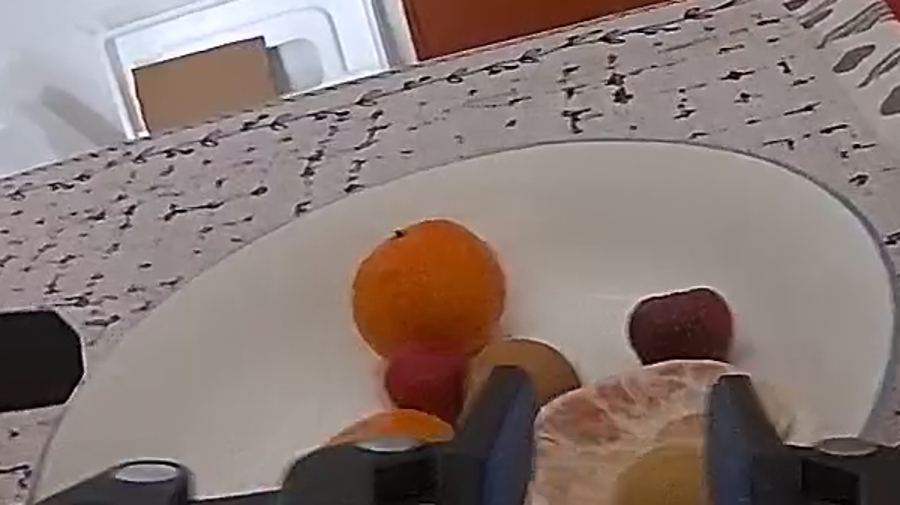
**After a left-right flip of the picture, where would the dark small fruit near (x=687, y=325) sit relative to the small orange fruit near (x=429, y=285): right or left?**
left

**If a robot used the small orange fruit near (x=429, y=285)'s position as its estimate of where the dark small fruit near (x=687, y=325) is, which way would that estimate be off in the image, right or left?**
left

